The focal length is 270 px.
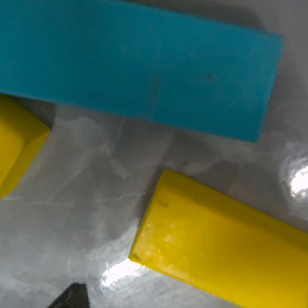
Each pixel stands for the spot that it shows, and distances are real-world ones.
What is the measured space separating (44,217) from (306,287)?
0.100 metres

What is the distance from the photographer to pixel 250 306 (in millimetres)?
97

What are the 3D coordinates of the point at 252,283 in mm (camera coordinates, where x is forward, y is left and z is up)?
(95, -35, -43)

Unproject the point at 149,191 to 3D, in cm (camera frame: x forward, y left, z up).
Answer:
(10.4, 0.1, -1.3)

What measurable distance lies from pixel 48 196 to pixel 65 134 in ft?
0.081

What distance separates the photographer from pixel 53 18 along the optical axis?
7.7 cm

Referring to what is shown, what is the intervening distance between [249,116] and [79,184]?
0.066 metres

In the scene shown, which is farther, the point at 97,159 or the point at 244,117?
the point at 97,159

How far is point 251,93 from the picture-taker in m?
0.074

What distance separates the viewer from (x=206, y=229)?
0.091 m

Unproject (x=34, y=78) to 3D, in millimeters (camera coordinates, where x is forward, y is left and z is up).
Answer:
(83, 34, 20)

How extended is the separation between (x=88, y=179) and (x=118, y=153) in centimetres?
1.5

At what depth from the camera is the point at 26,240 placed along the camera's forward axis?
11.8cm

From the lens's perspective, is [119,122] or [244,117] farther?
[119,122]

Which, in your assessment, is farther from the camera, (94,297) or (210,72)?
(94,297)

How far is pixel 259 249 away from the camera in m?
0.091

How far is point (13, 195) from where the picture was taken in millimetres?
112

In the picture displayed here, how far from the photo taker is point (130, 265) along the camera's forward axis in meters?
0.115

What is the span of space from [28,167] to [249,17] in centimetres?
8.9

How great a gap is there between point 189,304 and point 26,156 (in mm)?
85

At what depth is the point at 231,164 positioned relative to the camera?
3.77 inches

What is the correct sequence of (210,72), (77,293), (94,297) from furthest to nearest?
(94,297) > (77,293) > (210,72)

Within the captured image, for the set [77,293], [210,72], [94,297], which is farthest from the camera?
[94,297]
